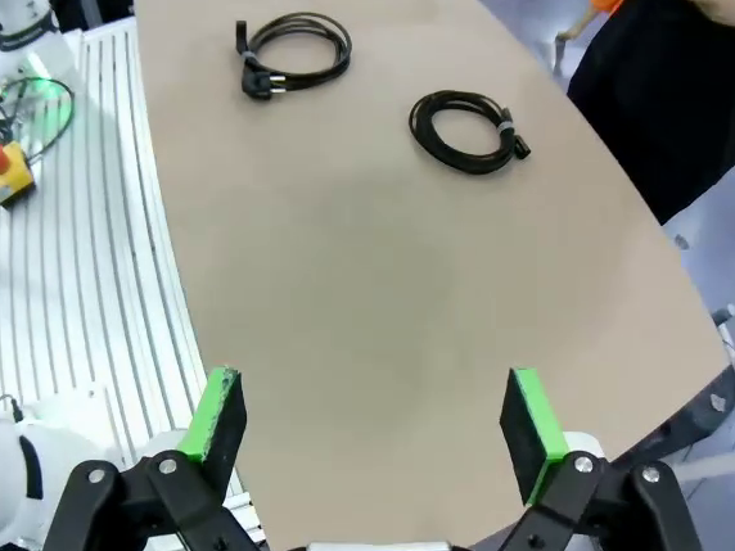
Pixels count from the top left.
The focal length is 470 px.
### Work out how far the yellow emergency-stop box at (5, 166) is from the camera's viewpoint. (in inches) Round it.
22 inches.

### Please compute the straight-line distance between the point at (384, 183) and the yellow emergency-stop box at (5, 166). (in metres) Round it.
0.59 metres.

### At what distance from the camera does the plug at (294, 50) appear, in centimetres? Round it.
61 centimetres.

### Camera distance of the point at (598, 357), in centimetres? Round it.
45 centimetres.

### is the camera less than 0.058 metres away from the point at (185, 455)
No.

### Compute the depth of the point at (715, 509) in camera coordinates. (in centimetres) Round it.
120 centimetres.

